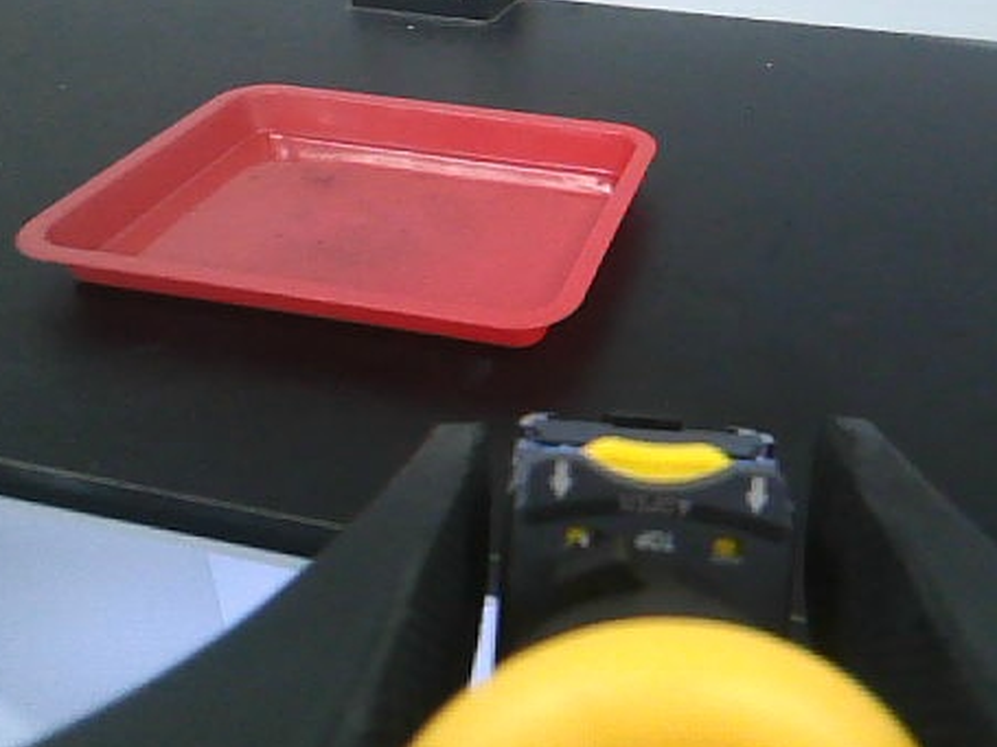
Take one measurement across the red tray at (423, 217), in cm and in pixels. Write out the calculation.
Physical size ≈ 33.0 cm
Opposite edges: (91, 180), (609, 239)
Size in pixels = √((609 - 91)² + (239 - 180)²) = 521 px
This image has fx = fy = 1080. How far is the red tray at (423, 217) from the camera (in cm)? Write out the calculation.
Depth = focal length · physical size / size in pixels = 1080 · 33.0 / 521 = 68.4 cm
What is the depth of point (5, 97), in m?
0.870
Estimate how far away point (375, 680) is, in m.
0.072
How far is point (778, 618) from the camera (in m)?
0.080
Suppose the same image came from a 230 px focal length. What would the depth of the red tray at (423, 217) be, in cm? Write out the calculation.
Depth = focal length · physical size / size in pixels = 230 · 33.0 / 521 = 14.6 cm
